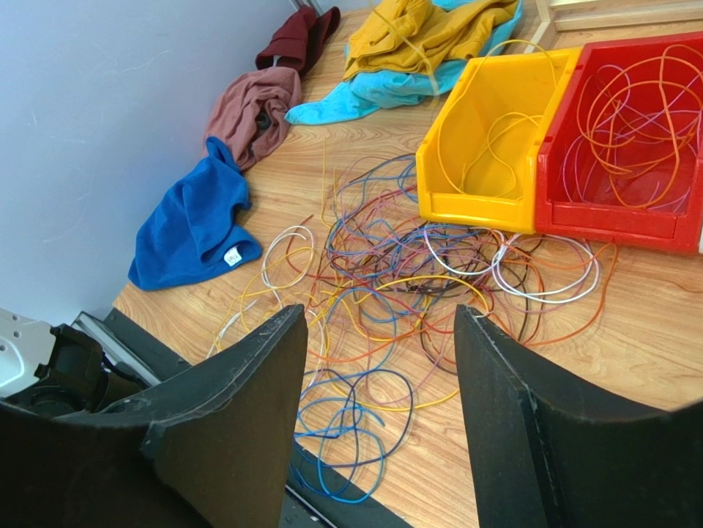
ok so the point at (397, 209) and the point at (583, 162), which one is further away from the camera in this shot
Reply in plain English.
The point at (397, 209), I'd say.
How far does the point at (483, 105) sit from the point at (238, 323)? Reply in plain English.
Around 38.7 cm.
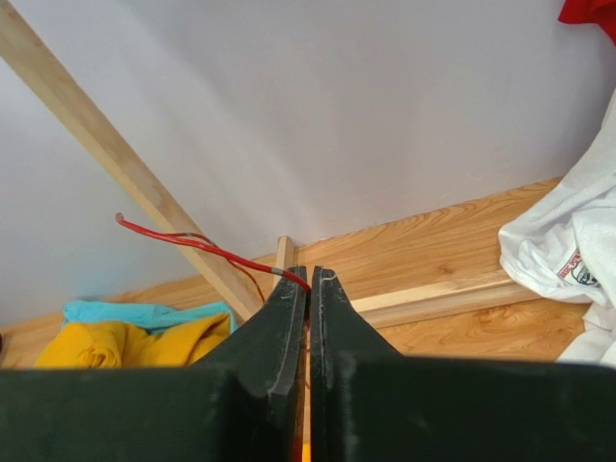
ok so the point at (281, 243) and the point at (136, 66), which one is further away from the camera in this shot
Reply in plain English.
The point at (281, 243), I'd say.
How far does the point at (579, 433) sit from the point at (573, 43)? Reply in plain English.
Around 48.0 cm.
